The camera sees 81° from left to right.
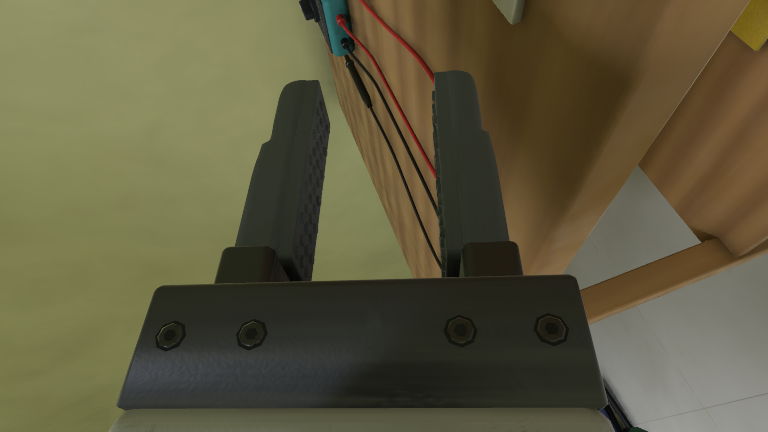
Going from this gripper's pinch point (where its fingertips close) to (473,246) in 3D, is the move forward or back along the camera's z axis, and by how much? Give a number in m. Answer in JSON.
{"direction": "back", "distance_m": 0.042}

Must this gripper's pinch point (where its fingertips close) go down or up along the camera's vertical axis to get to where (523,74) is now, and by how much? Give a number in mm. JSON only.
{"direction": "up", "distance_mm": 20}

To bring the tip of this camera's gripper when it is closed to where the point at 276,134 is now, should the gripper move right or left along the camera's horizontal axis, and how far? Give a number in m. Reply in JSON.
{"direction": "left", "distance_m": 0.025}

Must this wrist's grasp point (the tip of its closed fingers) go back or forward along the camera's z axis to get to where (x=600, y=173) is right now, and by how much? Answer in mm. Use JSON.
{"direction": "forward", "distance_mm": 28}

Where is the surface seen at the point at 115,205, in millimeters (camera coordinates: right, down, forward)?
(-545, -21, 921)

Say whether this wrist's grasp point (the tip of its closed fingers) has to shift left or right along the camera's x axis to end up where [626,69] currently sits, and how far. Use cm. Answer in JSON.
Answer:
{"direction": "right", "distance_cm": 6.4}

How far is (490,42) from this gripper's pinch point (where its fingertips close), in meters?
0.08

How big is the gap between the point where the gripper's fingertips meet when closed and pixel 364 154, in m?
0.64

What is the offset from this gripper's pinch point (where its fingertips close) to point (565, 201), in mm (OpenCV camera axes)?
(70, 27, 44)

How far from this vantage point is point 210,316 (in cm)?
7.2

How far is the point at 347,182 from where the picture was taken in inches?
44.62

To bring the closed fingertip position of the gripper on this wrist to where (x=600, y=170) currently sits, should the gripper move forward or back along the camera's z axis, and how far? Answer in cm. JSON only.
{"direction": "forward", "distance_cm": 2.6}

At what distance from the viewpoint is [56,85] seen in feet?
2.22

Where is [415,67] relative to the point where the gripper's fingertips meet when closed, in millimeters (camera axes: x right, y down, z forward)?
(22, -65, 173)

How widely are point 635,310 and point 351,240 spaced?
83.2 cm

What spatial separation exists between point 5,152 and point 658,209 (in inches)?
50.51

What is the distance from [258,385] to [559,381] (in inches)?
1.64

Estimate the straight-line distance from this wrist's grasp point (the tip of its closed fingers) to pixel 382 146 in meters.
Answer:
0.42

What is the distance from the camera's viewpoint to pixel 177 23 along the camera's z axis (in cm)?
66.2

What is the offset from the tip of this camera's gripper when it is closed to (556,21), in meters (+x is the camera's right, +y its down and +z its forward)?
(0.054, -0.027, 0.012)
